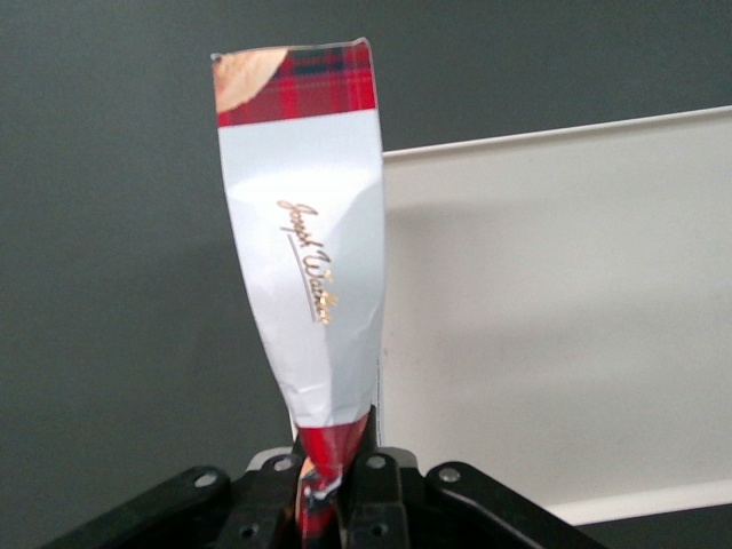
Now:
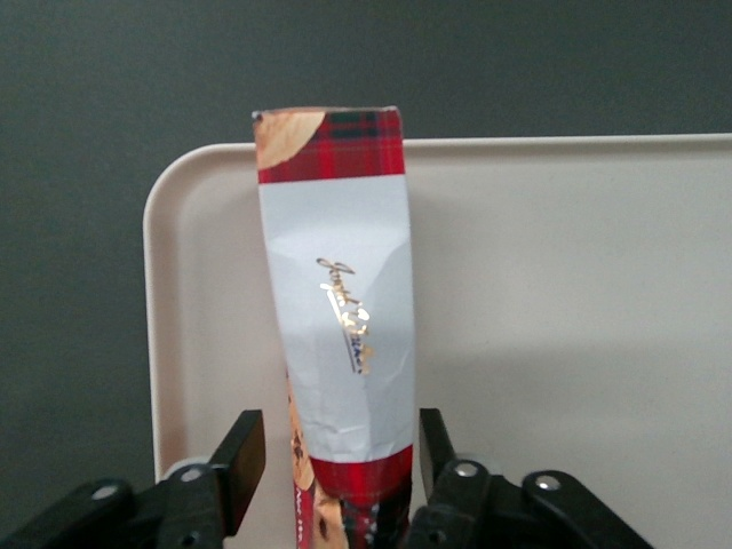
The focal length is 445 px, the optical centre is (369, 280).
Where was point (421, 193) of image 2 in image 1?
[428, 197]
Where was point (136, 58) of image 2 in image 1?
hidden
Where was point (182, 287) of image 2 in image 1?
hidden
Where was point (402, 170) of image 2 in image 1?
moved
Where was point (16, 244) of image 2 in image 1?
[182, 254]
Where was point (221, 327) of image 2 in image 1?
hidden
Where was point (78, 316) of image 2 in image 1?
[224, 294]
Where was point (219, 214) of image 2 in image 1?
hidden
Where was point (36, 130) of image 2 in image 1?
[184, 182]
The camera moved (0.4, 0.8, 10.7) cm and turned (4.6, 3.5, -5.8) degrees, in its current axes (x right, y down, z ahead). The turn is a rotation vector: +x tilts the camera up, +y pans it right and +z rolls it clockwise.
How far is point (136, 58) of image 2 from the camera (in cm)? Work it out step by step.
Match in image 1: hidden, so can't triangulate
Depth by eye: about 18.7 cm
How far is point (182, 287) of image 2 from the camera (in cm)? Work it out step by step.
Match in image 1: hidden, so can't triangulate
Depth by eye: about 18.6 cm
